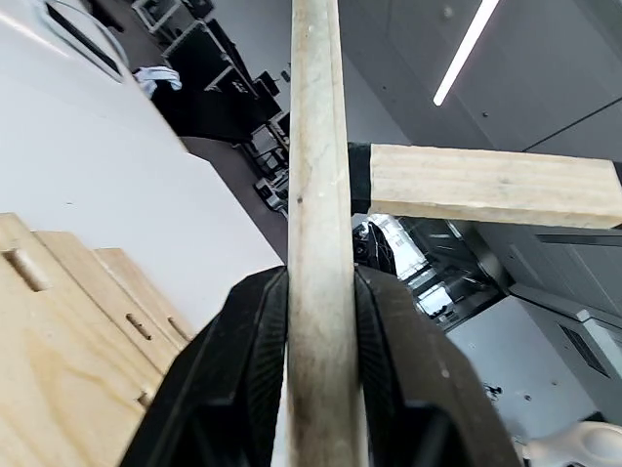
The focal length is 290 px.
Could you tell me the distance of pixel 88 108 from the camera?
0.486m

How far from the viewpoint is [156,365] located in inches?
9.65

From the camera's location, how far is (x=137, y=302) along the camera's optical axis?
27.7cm

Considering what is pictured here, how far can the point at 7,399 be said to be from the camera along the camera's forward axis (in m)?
0.151

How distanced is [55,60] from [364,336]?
670 millimetres

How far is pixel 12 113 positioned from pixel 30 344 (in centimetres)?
29.5

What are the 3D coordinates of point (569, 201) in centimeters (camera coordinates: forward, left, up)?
(11.9, -10.5, 1.3)

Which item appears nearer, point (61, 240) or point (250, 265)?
point (61, 240)

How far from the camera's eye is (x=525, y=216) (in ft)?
0.391

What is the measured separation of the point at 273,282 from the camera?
0.265ft

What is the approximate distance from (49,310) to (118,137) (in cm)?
39.3

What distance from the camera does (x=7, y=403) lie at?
15.0 centimetres

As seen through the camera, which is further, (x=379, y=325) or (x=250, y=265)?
(x=250, y=265)

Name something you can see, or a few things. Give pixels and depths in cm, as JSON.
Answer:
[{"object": "short crossbar", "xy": [486, 185], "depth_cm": 11.9}]

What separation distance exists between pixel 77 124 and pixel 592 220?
1.826ft

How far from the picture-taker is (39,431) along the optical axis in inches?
6.03

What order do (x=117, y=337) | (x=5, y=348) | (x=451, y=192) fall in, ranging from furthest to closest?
(x=117, y=337) > (x=5, y=348) > (x=451, y=192)

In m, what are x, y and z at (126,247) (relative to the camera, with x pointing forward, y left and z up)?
(0.343, 0.210, -0.017)
